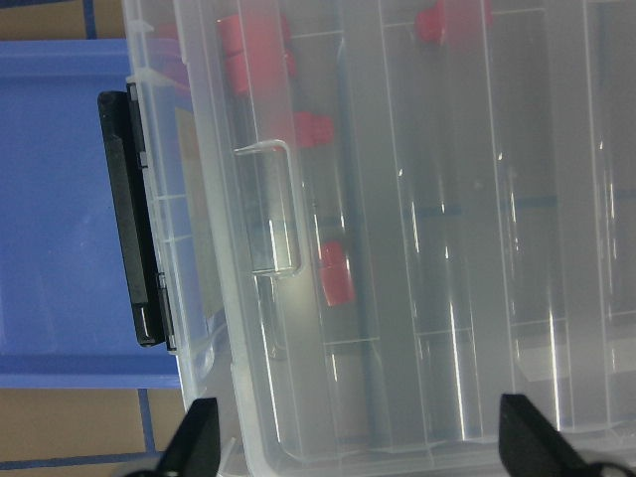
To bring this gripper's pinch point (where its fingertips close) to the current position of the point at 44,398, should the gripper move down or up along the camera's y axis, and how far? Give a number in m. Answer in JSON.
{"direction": "down", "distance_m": 0.112}

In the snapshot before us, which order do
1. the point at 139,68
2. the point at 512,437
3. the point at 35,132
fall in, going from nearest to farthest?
the point at 512,437 < the point at 139,68 < the point at 35,132

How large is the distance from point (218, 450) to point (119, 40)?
0.42 metres

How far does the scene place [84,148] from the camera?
459mm

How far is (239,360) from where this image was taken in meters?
0.28

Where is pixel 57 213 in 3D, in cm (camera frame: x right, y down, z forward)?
(-26.8, -2.8, 46.7)

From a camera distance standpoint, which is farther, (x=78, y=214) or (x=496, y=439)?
(x=78, y=214)

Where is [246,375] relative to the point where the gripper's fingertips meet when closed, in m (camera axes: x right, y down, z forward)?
(-0.057, 0.024, 0.119)

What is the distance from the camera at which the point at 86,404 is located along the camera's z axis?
1.613 ft

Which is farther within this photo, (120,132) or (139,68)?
(120,132)

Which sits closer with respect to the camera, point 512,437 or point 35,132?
point 512,437

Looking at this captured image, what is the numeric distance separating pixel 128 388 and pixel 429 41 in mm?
424

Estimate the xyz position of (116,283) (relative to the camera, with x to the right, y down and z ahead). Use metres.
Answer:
(-0.210, 0.045, 0.475)

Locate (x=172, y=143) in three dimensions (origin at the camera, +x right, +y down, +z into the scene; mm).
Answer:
(-98, -64, 304)

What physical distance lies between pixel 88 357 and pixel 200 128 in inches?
12.99

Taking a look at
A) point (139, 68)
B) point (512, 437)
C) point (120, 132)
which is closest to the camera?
point (512, 437)

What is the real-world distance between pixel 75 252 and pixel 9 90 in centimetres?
17.1

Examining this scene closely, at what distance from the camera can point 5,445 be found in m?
0.50

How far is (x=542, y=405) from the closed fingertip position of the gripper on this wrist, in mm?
193

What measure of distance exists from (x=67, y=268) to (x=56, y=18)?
0.25 meters

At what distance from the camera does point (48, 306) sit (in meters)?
0.48

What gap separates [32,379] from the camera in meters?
0.47

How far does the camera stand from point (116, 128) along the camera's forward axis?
309mm

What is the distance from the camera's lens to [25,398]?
1.612 feet

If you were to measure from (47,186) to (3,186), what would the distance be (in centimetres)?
4.5

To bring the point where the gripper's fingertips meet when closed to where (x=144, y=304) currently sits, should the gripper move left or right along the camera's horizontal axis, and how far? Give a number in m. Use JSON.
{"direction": "left", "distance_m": 0.136}

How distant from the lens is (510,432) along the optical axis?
137 millimetres
